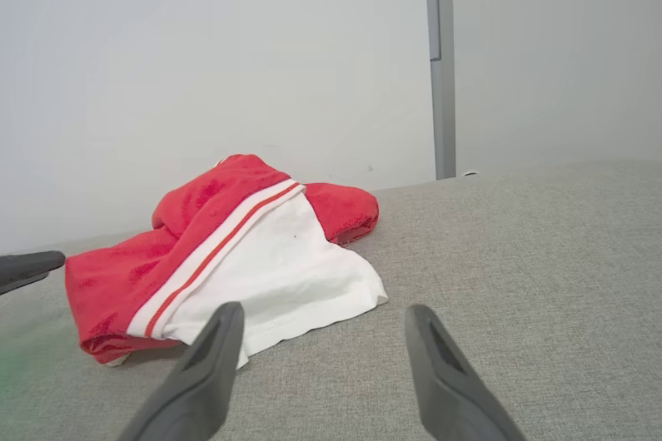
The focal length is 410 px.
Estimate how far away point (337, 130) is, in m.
0.62
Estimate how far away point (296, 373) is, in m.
0.23
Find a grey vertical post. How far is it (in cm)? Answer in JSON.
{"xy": [444, 91], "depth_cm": 59.9}
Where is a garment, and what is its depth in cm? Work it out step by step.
Pixel: (237, 245)
Edges: (78, 329), (374, 200)
Size in the image = √((374 − 78)² + (329 − 200)²) = 323 px
Physical size ≈ 22.8 cm
Depth = focal length × physical size ÷ size in the image = 410 × 22.8 ÷ 323 = 28.9 cm
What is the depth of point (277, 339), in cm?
25.5
